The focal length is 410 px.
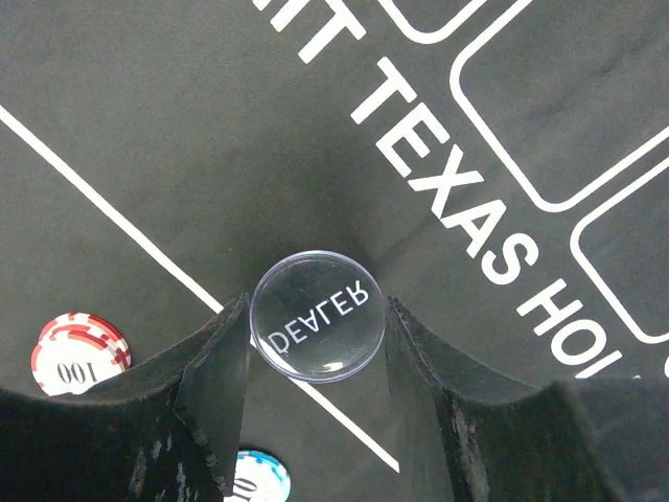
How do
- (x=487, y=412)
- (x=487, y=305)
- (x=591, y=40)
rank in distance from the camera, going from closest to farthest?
(x=487, y=412), (x=591, y=40), (x=487, y=305)

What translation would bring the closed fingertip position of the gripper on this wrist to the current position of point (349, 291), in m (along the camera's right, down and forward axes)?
(0.010, -0.006, 0.002)

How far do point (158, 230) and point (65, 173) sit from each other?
4.0cm

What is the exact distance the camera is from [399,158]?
15.1cm

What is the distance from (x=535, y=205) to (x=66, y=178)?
0.593 feet

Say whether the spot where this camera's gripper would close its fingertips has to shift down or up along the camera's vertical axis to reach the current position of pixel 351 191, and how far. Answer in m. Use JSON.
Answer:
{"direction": "up", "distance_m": 0.043}

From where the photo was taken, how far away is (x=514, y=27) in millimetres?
134

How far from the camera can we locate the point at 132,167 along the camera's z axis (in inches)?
6.08

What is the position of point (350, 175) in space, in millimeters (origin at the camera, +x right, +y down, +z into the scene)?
(5, -29, 153)

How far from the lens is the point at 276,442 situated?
0.658 feet

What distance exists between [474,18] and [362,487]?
0.705 ft

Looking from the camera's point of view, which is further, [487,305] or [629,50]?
[487,305]

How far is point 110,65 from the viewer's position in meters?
0.142

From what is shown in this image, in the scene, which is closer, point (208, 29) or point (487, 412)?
point (487, 412)

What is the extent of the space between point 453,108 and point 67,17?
0.135 meters

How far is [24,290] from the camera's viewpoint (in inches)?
6.88

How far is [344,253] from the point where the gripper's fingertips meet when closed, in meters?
0.026

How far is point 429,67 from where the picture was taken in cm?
14.0

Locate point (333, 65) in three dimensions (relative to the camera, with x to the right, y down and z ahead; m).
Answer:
(-0.001, -0.065, 0.140)

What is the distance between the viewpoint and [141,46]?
0.458 feet

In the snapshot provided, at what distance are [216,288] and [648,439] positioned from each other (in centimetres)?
15.9

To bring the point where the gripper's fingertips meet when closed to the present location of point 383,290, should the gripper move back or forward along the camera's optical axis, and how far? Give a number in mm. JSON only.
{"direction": "forward", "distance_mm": 20}

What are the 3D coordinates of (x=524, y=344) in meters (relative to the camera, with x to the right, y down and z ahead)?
(0.081, 0.039, 0.177)

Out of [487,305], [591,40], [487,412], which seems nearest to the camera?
[487,412]

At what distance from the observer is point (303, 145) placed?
0.150m

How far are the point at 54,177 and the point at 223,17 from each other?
89 mm
